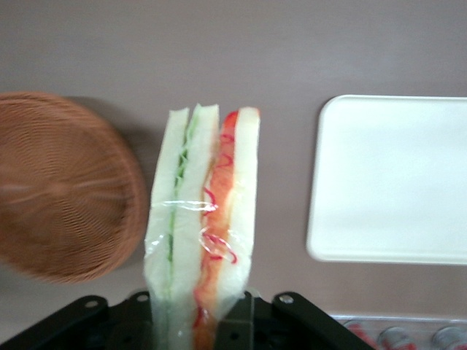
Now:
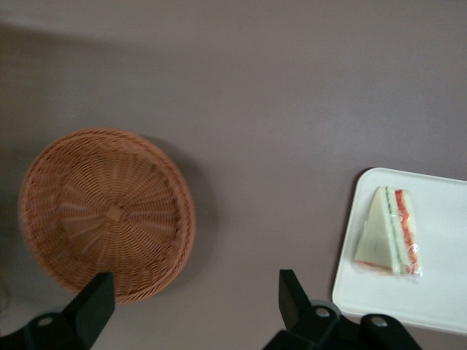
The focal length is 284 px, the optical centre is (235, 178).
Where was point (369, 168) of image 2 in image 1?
[332, 98]
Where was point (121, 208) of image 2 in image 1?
[64, 182]
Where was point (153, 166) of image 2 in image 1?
[85, 131]
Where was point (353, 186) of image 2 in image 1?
[316, 119]
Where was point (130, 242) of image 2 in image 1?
[83, 217]
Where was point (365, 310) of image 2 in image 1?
[345, 254]
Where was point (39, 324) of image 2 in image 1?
on the gripper
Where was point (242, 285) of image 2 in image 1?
hidden
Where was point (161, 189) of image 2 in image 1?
[101, 156]
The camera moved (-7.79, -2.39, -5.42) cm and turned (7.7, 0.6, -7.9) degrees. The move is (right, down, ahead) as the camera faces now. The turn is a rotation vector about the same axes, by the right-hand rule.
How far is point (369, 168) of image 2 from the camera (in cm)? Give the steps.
Match in image 1: (332, 98)
Lens distortion: small
Corrected for the turn = (332, 98) rotated by (-7.7, -0.6, 7.9) degrees = (334, 151)
Shift in x = 334 - 369 = -35 px
Pixels from centre = 334 - 235 = 99 px
Depth = (focal length * move right - pixels from centre * move ahead) / shift = (284 * (-7.79) - 99 * (-5.42)) / (-35) = (-2212.36 - (-536.58)) / (-35) = -1675.78 / (-35) = 47.9 cm
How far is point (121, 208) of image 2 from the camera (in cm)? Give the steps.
Match in image 1: (64, 182)
Lens distortion: small
Corrected for the turn = (64, 182) rotated by (-7.7, -0.6, 7.9) degrees = (57, 196)
Shift in x = 57 - 121 = -64 px
Pixels from centre = 57 - 235 = -178 px
Depth = (focal length * move right - pixels from centre * move ahead) / shift = (284 * (-7.79) - (-178) * (-5.42)) / (-64) = (-2212.36 - 964.76) / (-64) = -3177.12 / (-64) = 49.6 cm
